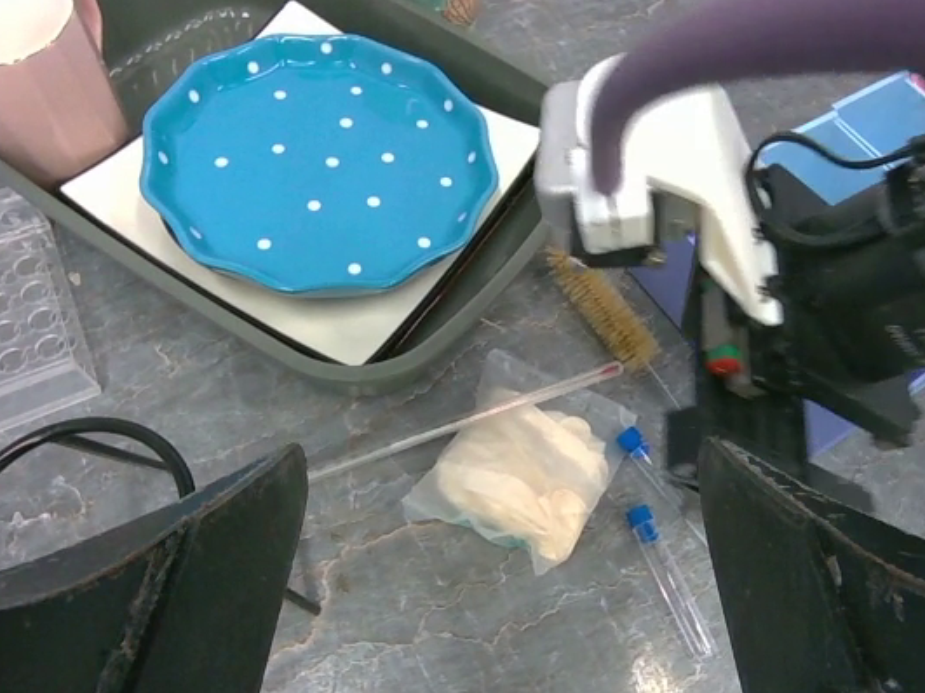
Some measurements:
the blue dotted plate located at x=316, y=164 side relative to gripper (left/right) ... left
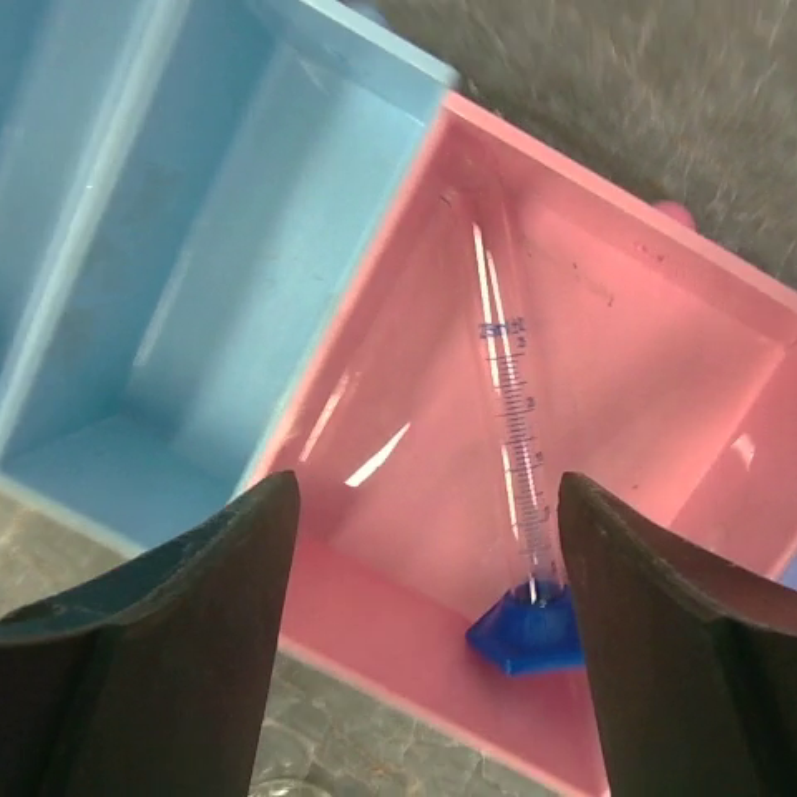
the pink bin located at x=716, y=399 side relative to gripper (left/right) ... right
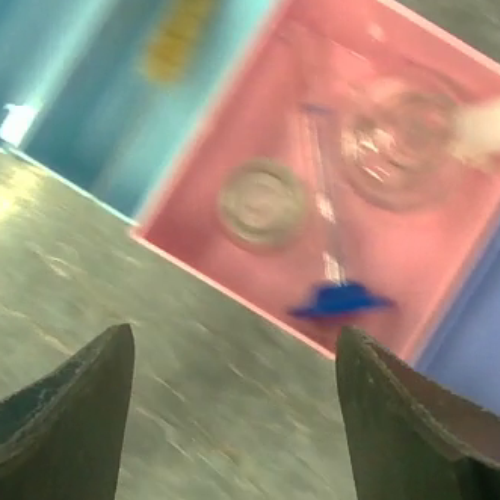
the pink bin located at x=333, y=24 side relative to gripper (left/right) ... right
